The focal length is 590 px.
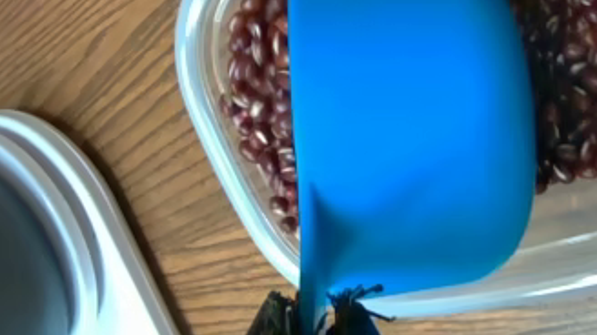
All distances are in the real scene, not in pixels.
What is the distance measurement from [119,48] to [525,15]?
208mm

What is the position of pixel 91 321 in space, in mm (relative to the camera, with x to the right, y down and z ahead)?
(-112, 83, 336)

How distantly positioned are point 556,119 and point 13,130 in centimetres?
28.1

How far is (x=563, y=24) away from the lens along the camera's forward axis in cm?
14.6

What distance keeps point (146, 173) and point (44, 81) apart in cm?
8.5

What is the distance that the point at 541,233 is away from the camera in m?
0.153

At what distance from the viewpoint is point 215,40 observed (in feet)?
0.570

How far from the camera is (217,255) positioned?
0.310 m

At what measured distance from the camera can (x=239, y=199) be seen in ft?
0.596

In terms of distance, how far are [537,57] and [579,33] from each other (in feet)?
0.043

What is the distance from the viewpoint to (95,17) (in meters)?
0.297

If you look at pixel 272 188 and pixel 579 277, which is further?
pixel 272 188

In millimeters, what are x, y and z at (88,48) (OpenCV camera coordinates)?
(-109, -62, 308)

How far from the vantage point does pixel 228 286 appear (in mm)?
314

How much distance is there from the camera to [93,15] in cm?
29.7

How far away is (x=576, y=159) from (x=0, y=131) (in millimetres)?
292

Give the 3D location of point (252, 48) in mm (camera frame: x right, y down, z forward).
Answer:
(-13, -35, 173)

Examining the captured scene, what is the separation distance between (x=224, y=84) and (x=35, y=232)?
0.170 metres

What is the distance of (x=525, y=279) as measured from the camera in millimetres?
143
